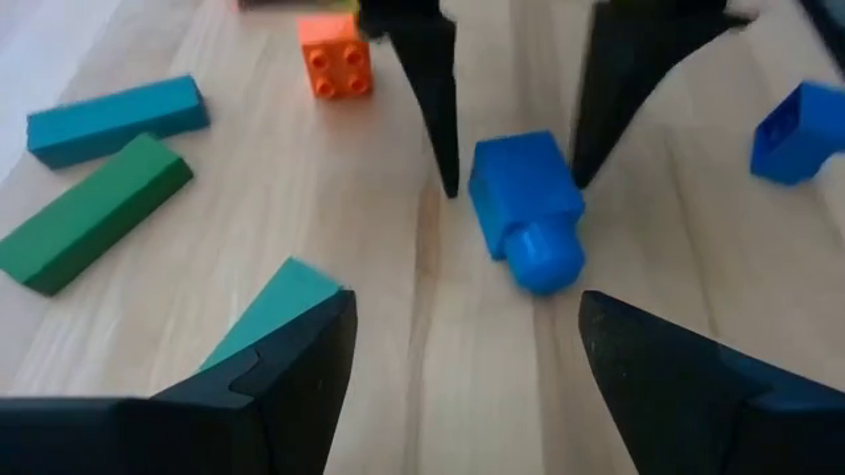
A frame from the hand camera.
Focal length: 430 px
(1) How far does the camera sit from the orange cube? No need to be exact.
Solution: Roughly 8 inches from the viewpoint.
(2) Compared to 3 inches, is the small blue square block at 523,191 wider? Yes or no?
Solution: No.
